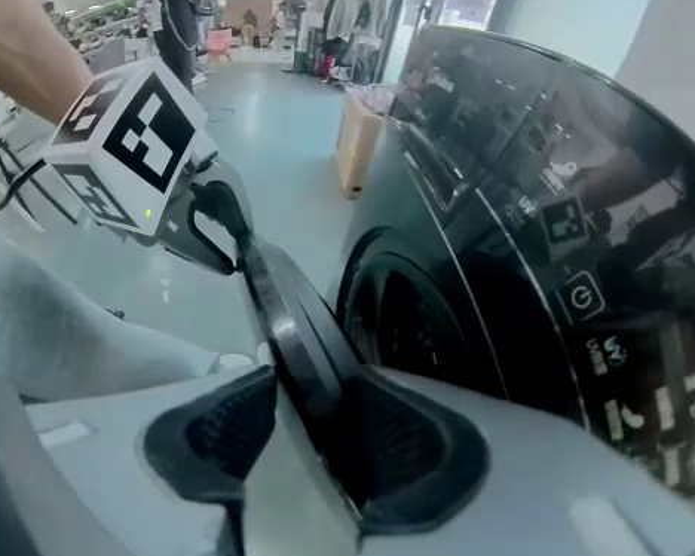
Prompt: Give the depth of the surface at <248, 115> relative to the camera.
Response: The depth of the surface at <248, 115> is 160 centimetres.

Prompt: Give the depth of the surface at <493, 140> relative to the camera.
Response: The depth of the surface at <493, 140> is 13 centimetres.

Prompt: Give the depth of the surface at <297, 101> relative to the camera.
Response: The depth of the surface at <297, 101> is 197 centimetres.

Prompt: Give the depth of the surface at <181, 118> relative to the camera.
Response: The depth of the surface at <181, 118> is 10 centimetres.

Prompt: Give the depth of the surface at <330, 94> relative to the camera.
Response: The depth of the surface at <330, 94> is 229 centimetres.

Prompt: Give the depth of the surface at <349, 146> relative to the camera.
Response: The depth of the surface at <349, 146> is 109 centimetres.

